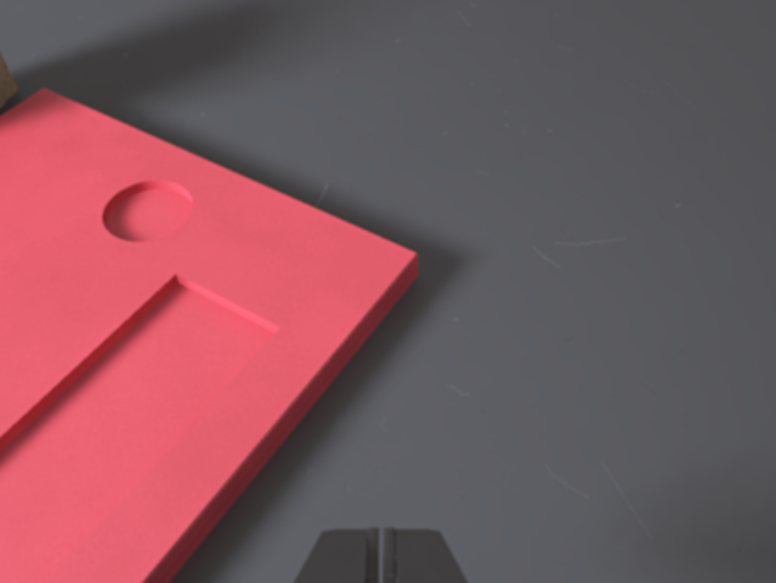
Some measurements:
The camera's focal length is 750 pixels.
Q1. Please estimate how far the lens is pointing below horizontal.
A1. 49°

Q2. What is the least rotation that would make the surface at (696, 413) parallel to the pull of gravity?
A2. 90°

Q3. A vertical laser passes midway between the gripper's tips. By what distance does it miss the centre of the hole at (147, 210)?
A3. 129 mm

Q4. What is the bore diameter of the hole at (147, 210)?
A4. 25 mm

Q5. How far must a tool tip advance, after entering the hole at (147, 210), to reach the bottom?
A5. 3 mm

